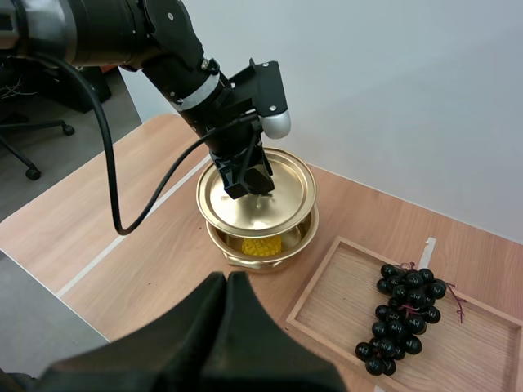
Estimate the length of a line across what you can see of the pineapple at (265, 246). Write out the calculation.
Actual size ≈ 5.7 cm
Opposite edges: (241, 248), (281, 245)
Size in the image = sqrt((281 - 241)^2 + (248 - 245)^2) = 40 px
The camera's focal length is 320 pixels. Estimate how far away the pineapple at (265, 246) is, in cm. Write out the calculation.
Distance from the camera = focal length * actual size / size in the image = 320 * 5.7 / 40 = 45.6 cm
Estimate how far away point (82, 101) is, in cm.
209.4
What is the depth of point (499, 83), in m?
0.370
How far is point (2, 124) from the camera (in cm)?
183.3
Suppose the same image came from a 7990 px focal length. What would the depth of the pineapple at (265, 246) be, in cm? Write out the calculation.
Distance from the camera = focal length * actual size / size in the image = 7990 * 5.7 / 40 = 1138.6 cm
